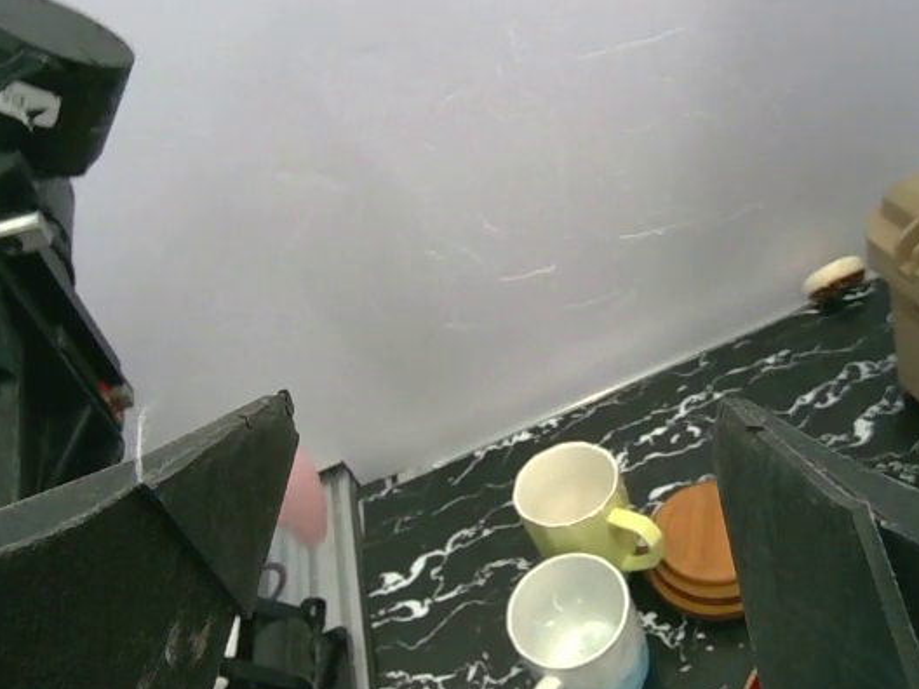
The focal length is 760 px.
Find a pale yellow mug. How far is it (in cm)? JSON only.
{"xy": [575, 510], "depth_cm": 58.4}
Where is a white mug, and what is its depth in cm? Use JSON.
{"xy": [575, 628], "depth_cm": 53.5}
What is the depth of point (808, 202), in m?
0.815
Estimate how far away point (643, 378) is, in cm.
81.2
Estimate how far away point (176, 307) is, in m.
0.686
